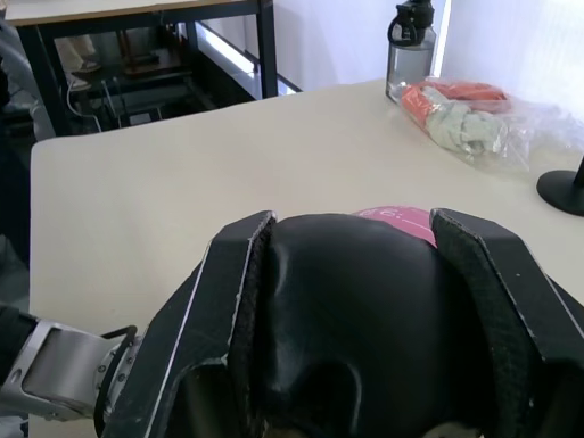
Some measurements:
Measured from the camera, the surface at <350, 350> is 65 millimeters away.
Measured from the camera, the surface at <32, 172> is 713 millimeters away.
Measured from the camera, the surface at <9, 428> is 1053 millimeters away.
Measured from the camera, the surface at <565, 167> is 670 millimeters away.
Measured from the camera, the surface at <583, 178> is 596 millimeters away.
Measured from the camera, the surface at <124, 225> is 600 millimeters away.
